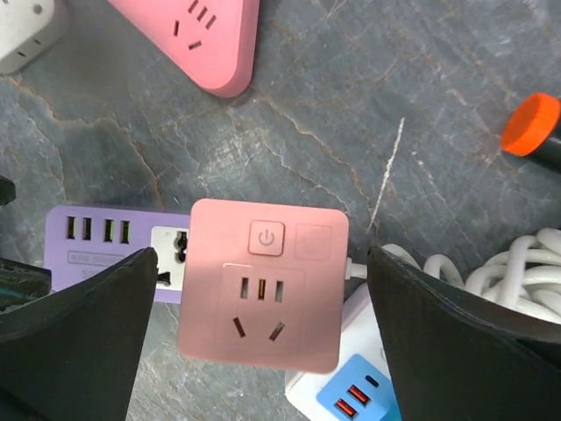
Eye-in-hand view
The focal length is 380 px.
[request] Measure the sideways offset of the purple USB power strip located at (89, 241) from the jaws. Answer in centimeters. A rough figure will do.
[reply] left: 9
[request] How far away does the pink cube socket adapter located at (262, 296) sit from the point where this was shot (centimeters)? A rough figure will do.
[reply] 14
[request] fingertips to the purple USB power strip located at (89, 241), forward component along the gripper's axis only (centimeters)? A rough figure will do.
[reply] 4
